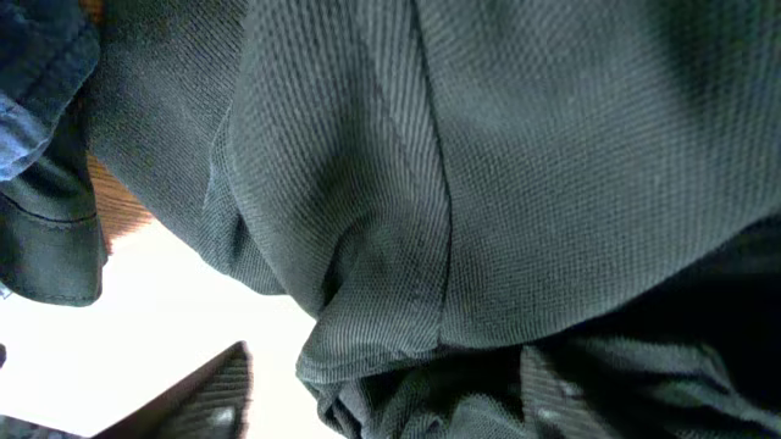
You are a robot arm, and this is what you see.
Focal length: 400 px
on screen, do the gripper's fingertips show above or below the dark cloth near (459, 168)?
Below
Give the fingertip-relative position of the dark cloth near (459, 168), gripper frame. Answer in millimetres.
Right: 15 mm / up: 46 mm / forward: 6 mm
